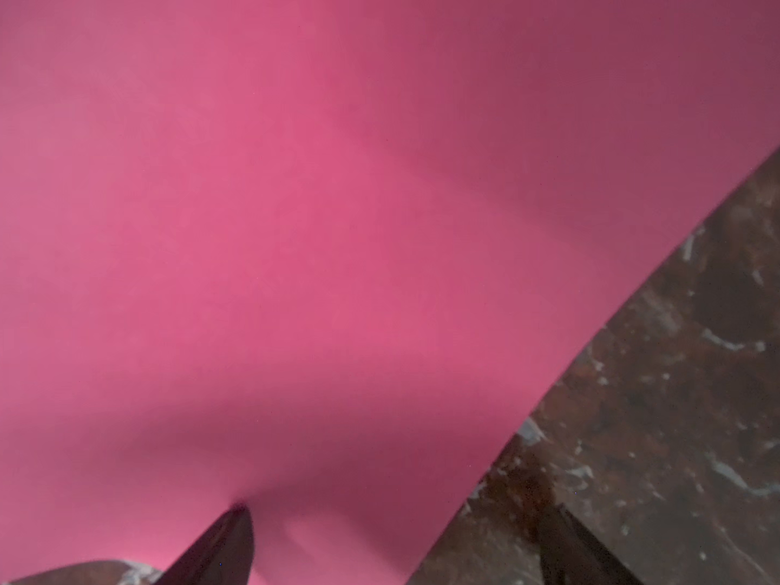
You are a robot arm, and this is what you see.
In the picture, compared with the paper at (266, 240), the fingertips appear lower.
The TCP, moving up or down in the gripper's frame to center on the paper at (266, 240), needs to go 0.066 metres up.
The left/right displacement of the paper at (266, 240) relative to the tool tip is 0.029 metres to the left.
